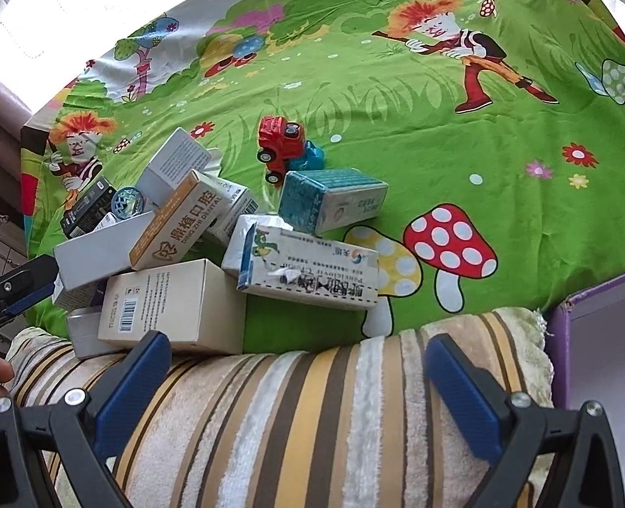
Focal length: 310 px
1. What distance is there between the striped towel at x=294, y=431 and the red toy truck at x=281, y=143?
18.3 centimeters
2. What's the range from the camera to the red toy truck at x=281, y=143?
21.0 centimeters
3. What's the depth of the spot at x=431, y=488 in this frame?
7.2 centimeters
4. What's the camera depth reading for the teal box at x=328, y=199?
14.8 centimeters
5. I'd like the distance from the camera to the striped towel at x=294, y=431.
10.1 centimeters
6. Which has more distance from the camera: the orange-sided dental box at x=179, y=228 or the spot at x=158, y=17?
the spot at x=158, y=17
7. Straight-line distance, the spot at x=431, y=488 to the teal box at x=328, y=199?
13.2 centimeters
